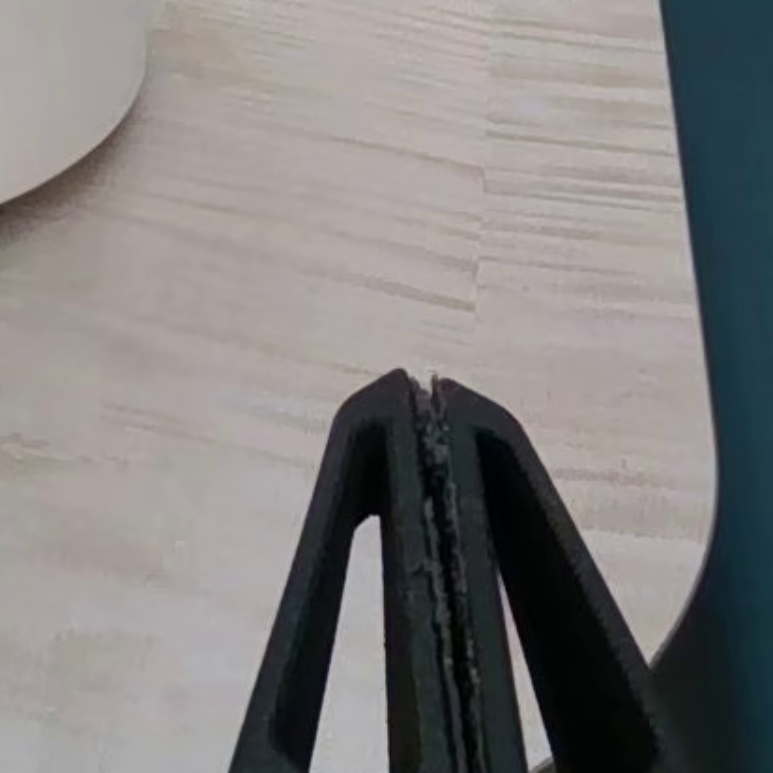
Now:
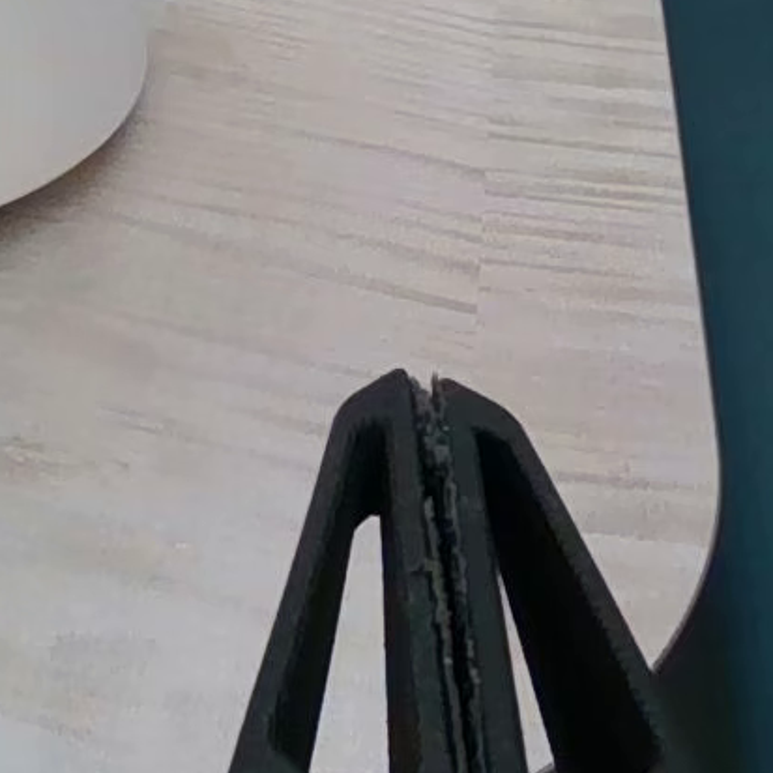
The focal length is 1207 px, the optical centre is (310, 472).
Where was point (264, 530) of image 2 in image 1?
[263, 527]
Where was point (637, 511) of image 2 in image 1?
[634, 508]
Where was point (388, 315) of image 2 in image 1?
[386, 313]
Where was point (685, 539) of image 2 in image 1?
[683, 536]
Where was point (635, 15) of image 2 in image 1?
[633, 14]
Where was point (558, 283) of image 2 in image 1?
[556, 281]
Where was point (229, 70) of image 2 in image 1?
[228, 69]
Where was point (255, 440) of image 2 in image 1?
[253, 437]
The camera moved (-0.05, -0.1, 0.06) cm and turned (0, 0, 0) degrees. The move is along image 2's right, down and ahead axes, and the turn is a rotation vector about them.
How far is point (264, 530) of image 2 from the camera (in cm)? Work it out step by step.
In image 1: (263, 527)
Lens distortion: small
With the camera's turn undone = (263, 527) rotated by (0, 0, 0) degrees = (263, 527)
Shift in y = 527 - 530 = -3 px, too small to triangulate
Estimated depth ≈ 28.8 cm
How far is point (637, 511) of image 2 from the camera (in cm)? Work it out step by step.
In image 1: (634, 508)
Lens distortion: small
With the camera's turn undone = (634, 508) rotated by (0, 0, 0) degrees = (634, 508)
Shift in x = 634 - 637 = -3 px, too small to triangulate
Estimated depth ≈ 29.4 cm
